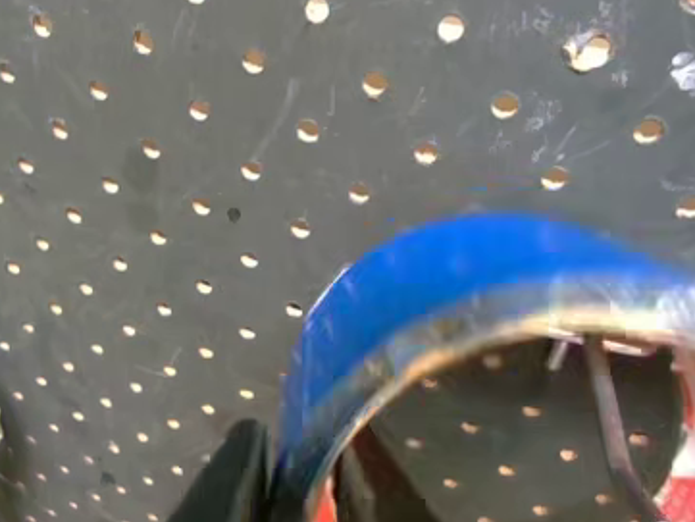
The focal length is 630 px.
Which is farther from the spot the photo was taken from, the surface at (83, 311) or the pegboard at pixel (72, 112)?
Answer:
the surface at (83, 311)
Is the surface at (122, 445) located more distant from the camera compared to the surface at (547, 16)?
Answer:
yes
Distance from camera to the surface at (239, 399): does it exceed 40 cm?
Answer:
no
